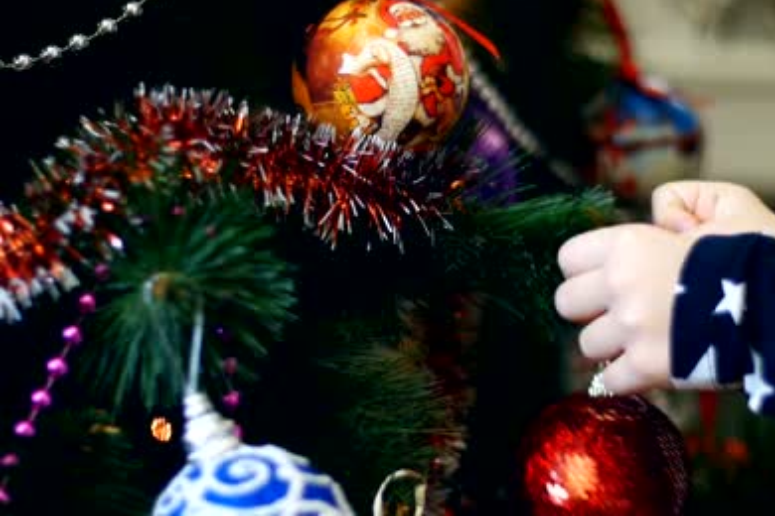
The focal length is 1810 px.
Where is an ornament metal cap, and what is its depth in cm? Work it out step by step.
Position in the image: (207, 429)
Opposite edges: (189, 393), (219, 455)
Size in pixels = √((219 − 189)² + (455 − 393)²) = 69 px
Real size ≈ 2.6 cm
Depth = focal length × real size ÷ size in pixels = 1810 × 2.6 ÷ 69 = 68.2 cm
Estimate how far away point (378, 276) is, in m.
0.85
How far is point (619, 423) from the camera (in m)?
0.82
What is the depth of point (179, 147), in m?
0.72
